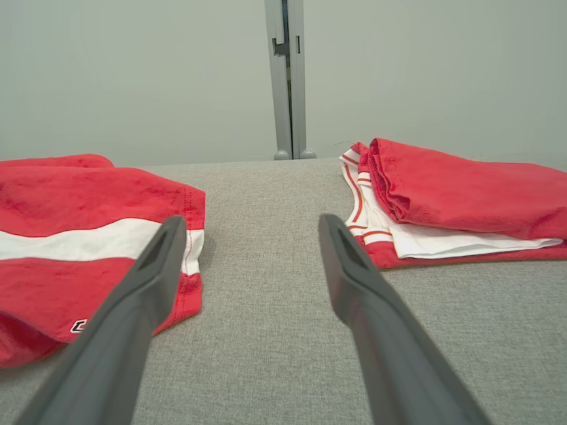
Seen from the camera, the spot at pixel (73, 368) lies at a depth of 57 mm.
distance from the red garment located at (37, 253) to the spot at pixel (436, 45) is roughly 802 mm
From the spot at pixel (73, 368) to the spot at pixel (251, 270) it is 241 mm.
